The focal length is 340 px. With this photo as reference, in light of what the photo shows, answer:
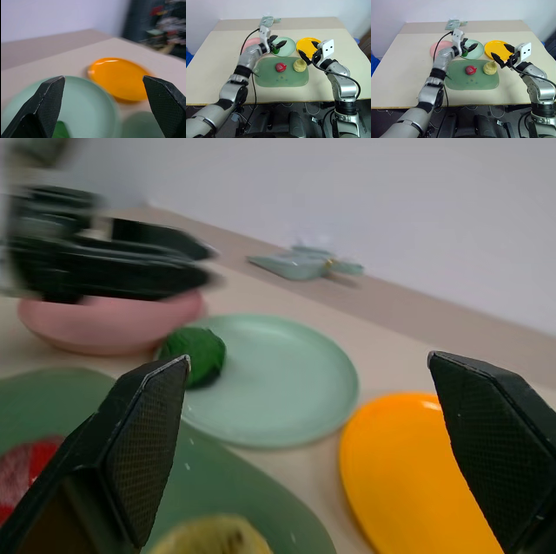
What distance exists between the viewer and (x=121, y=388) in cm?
7.2

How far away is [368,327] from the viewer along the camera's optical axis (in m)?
0.463

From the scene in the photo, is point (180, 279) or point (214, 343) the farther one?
point (214, 343)

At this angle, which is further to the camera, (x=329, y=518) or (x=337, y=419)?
(x=337, y=419)

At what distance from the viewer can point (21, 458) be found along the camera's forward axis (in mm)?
175

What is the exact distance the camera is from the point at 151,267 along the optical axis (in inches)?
6.55

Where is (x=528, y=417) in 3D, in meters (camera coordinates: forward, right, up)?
(0.062, 0.046, -0.014)

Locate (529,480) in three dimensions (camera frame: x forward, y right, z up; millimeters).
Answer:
(61, 46, -24)

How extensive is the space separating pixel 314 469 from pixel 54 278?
206 millimetres

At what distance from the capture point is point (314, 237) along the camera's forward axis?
26.49 inches

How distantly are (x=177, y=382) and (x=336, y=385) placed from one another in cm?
25.2

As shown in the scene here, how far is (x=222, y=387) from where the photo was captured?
317mm

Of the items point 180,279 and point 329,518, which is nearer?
point 180,279

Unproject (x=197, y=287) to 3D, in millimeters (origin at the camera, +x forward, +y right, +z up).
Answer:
(183, -41, 31)

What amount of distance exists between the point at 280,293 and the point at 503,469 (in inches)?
18.19

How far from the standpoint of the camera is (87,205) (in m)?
0.188

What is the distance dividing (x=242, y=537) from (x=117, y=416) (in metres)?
0.107

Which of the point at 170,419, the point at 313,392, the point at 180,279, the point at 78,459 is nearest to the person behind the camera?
the point at 78,459

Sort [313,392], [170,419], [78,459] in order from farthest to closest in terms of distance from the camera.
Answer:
[313,392]
[170,419]
[78,459]

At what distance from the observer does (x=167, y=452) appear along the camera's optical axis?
0.082m

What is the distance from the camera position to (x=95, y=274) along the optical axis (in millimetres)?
163

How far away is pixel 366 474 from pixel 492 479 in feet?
0.634

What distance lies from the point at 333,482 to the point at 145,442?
0.207 metres
